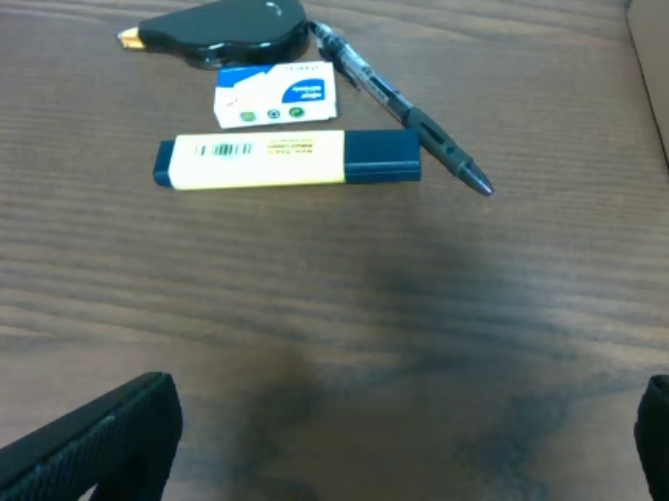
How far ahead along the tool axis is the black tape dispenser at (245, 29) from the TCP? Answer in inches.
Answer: Approximately 8 in
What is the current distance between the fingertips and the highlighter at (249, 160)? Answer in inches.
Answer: Approximately 6 in
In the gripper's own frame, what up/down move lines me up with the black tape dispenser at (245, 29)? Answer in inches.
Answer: 2 in up
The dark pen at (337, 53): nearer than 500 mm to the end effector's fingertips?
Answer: Yep
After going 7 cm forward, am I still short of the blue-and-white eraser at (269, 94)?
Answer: Yep
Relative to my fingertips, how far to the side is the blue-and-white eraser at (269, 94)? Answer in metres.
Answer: 0.06 m to the left
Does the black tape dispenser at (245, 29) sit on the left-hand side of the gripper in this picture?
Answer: Yep
